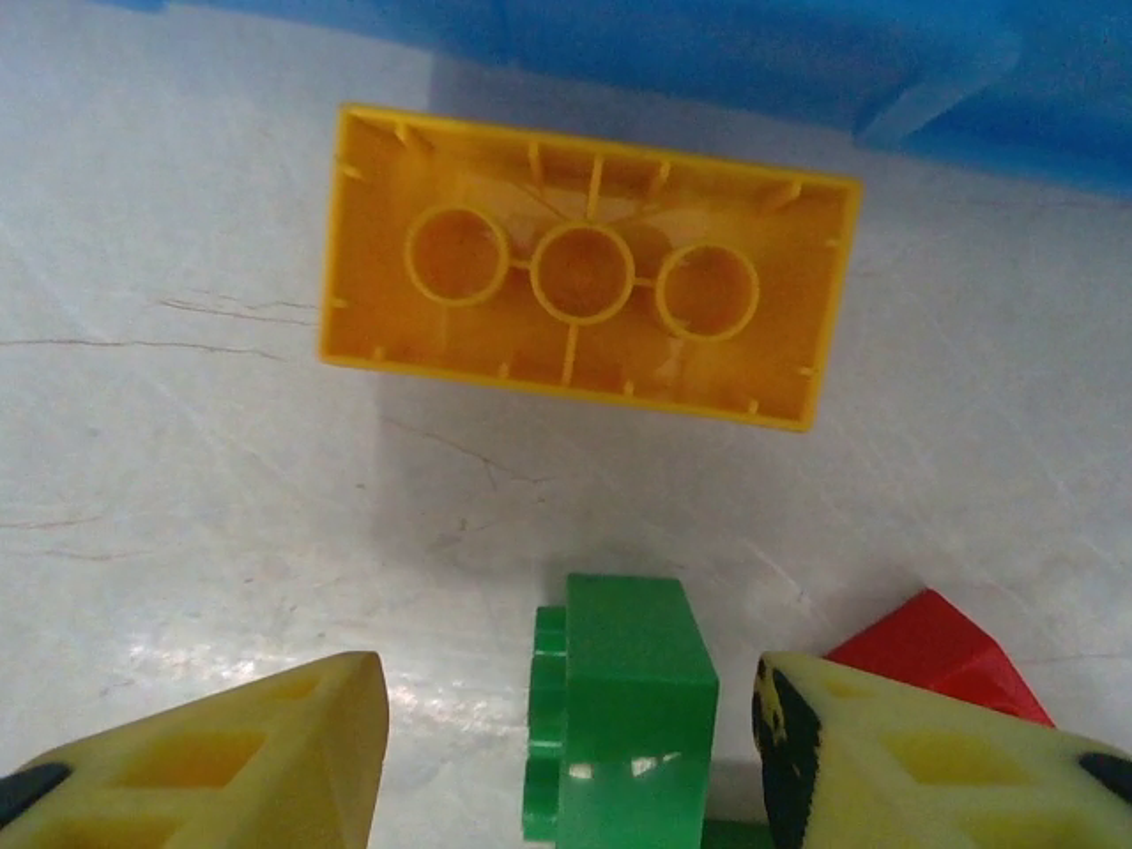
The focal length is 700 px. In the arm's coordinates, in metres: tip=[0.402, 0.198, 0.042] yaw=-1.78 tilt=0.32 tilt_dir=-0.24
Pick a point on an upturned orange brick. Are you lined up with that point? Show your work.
Upturned orange brick: pixel (584, 294)
Where the gripper would land: (568, 688)
Offset right in the picture: about 0.003 m
Offset up in the picture: about 0.053 m
Picture right, in the arm's axes = (cos(yaw), sin(yaw)) = (cos(-1.78), sin(-1.78)) = (-0.208, -0.978)
Picture up, in the arm's axes = (-sin(yaw), cos(yaw)) = (0.978, -0.208)
Move = offset right * picture right + offset up * picture up = 0.003 * (-0.208, -0.978) + 0.053 * (0.978, -0.208) = (0.051, -0.014) m
New position = tip + move = (0.402, 0.198) + (0.051, -0.014) = (0.453, 0.184) m
Length of the move = sqrt(0.051^2 + (-0.014)^2) = 0.053 m
Lined up (within 0.02 m)? 0.053 >= 0.02, so no
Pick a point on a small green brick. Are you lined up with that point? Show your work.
Small green brick: pixel (621, 708)
Where the gripper would land: (568, 688)
Offset right in the picture: about 0.007 m
Offset up in the picture: about 0.001 m
Picture right, in the arm's axes = (cos(yaw), sin(yaw)) = (cos(-1.78), sin(-1.78)) = (-0.208, -0.978)
Picture up, in the arm's axes = (-sin(yaw), cos(yaw)) = (0.978, -0.208)
Move = offset right * picture right + offset up * picture up = 0.007 * (-0.208, -0.978) + 0.001 * (0.978, -0.208) = (0.000, -0.007) m
New position = tip + move = (0.402, 0.198) + (0.000, -0.007) = (0.402, 0.191) m
Length of the move = sqrt(0.000^2 + (-0.007)^2) = 0.007 m
Lined up (within 0.02 m)? 0.007 < 0.02, so yes
